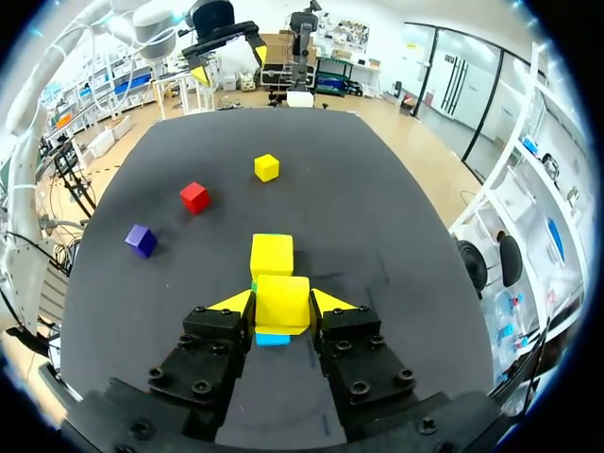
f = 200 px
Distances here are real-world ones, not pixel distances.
> Checking: how far is point column 340, row 158 from point column 145, row 224?
14.8 inches
> Please compute the straight-line distance between point column 176, row 68 and point column 260, row 123.
78.2 inches
> Measure how far point column 434, row 149 and point column 345, row 149 are from each other.
113.2 inches
> Depth of point column 434, row 149 from the viewer?
88.7 inches
> Along the viewing direction, how far away is point column 340, row 158?
15.2 inches
> Tell me how far into the scene point column 345, row 149 sits, measured from the camera.
16.2 inches
> i need the depth for point column 176, row 68
54.6 inches
> checking depth order, point column 260, row 123 or point column 382, row 302 nearer the camera?
point column 382, row 302
